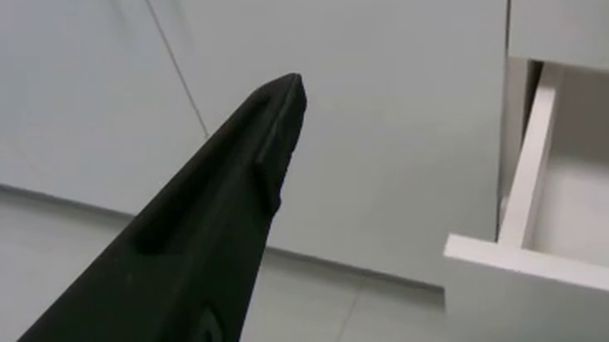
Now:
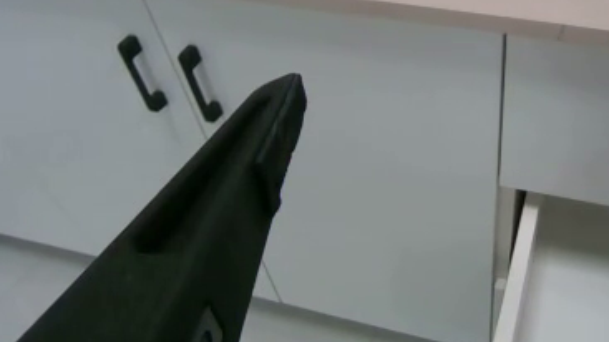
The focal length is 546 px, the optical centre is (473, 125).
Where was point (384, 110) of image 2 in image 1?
out of view
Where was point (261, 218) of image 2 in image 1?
on the gripper
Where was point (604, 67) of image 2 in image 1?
out of view
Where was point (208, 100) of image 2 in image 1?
out of view
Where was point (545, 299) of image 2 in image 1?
[562, 213]
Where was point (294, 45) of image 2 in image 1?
out of view
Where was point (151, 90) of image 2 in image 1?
out of view
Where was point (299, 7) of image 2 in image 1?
out of view
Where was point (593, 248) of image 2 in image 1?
out of view
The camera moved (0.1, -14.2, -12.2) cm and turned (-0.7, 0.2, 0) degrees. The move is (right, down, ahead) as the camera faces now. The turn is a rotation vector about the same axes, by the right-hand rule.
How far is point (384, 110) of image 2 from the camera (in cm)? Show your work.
In image 1: out of view, so can't triangulate
Depth by eye ~ 59.0 cm
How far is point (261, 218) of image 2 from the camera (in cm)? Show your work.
In image 1: it moves with the camera, so can't triangulate
Depth by eye ~ 10.7 cm
